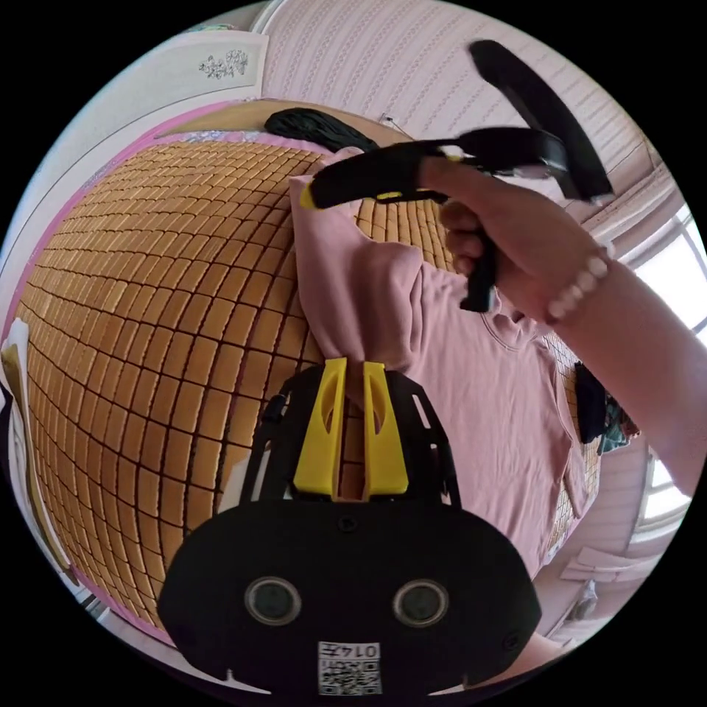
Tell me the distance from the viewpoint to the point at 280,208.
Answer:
10.0in
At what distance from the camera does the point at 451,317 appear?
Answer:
10.7in
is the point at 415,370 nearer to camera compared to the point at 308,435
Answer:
no
